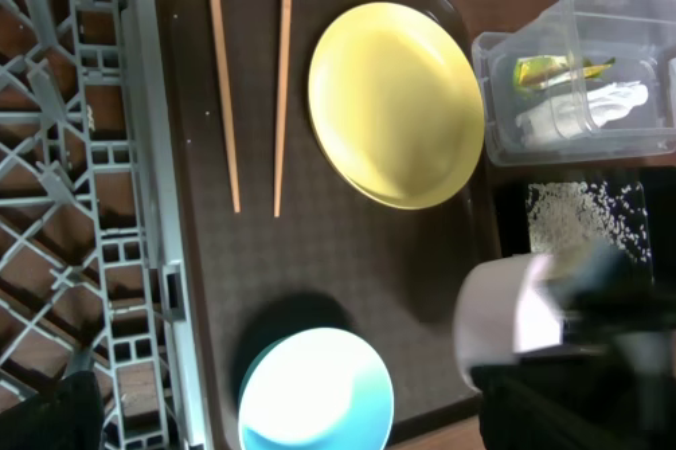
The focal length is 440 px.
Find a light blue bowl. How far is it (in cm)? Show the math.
Position in the image: (319, 396)
Endpoints: (241, 405), (393, 405)
Apparent size = 393 - 241 = 152 px
Real size ≈ 11.4 cm
Depth = focal length * real size / apparent size = 440 * 11.4 / 152 = 33.0 cm
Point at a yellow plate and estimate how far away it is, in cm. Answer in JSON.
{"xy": [393, 87], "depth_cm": 40.1}
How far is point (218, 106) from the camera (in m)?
0.34
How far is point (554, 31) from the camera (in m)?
0.37
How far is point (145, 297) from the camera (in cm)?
30.0
